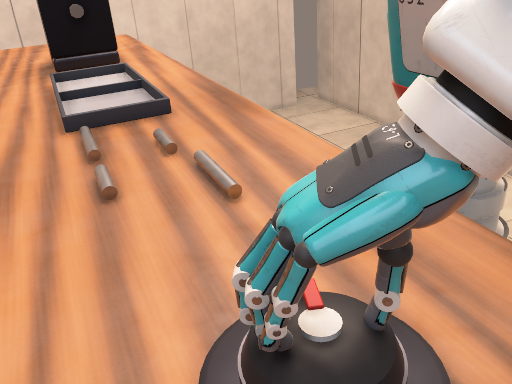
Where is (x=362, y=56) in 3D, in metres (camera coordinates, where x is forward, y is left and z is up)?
(2.837, -0.641, 0.815)

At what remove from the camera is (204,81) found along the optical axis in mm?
846

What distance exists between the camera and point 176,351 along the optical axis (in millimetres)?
258

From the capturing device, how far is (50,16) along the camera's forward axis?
0.969 meters

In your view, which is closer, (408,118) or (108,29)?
(408,118)

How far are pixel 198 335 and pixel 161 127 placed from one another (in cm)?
40.1

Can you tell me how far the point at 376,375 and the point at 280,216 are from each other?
7.9 cm

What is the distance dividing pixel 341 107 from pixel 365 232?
3116 mm

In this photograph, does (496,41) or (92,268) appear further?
(92,268)

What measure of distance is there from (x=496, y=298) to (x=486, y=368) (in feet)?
0.192

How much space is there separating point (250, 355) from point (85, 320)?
0.126m

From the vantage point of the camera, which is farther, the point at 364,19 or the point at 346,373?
the point at 364,19

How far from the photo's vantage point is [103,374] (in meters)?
0.247

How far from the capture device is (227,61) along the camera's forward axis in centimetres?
296.4

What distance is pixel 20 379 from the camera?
0.814ft

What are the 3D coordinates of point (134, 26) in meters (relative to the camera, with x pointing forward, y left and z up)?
(2.662, 0.686, 0.934)

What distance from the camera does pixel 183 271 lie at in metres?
0.325

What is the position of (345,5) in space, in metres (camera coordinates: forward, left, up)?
(2.869, -0.545, 1.135)

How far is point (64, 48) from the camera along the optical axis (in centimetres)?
100.2

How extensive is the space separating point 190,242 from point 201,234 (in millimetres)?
13

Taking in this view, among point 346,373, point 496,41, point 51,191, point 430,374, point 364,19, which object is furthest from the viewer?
point 364,19

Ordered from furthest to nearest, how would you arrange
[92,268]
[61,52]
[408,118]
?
[61,52] > [92,268] > [408,118]

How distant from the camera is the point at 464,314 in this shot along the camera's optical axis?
0.880 ft
